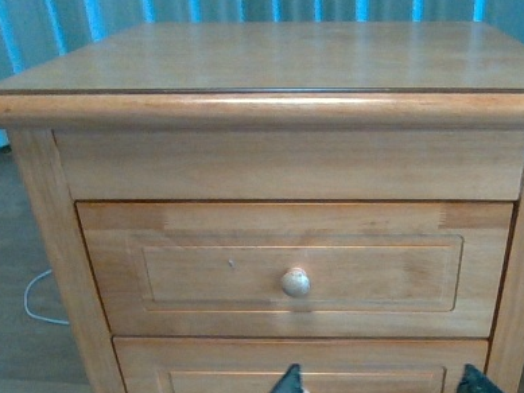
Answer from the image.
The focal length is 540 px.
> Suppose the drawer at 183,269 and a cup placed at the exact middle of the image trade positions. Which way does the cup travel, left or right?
left
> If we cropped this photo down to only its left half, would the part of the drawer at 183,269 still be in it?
yes
